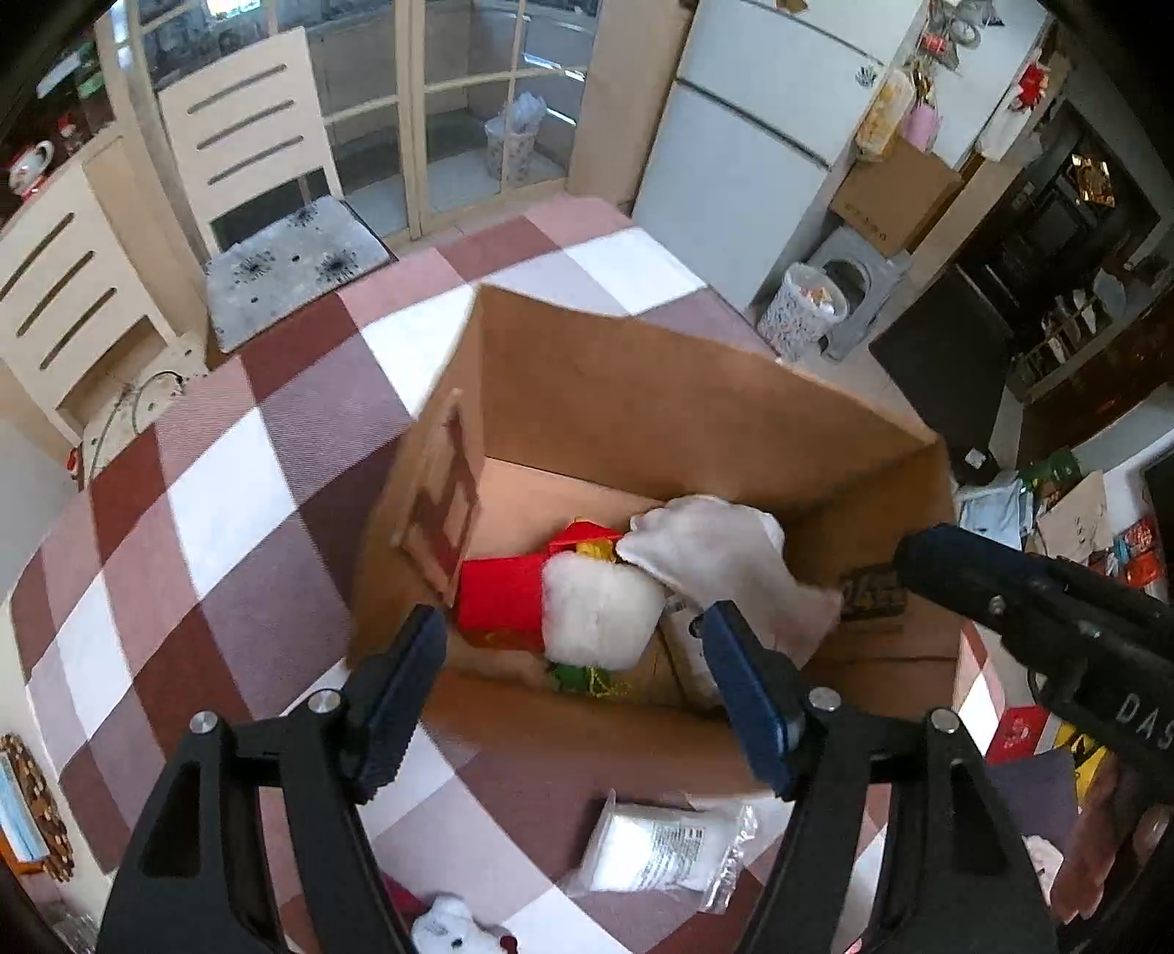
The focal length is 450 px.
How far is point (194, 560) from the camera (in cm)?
24.1
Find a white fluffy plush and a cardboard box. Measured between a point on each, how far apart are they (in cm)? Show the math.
White fluffy plush: at (601, 610), depth ≈ 24.2 cm
Cardboard box: at (564, 415), depth ≈ 22.9 cm
Gap across the image ≈ 10.6 cm
Depth gap = 24.2 − 22.9 = 1.3 cm
Straight-line distance = √(gap across the image² + depth gap²) = √(10.6² + 1.3²) = 10.7 cm
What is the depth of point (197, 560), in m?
0.24
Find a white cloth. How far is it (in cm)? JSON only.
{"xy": [706, 548], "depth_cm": 23.9}
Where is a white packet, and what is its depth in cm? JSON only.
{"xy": [642, 846], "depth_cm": 20.1}
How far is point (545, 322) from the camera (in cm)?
16.4
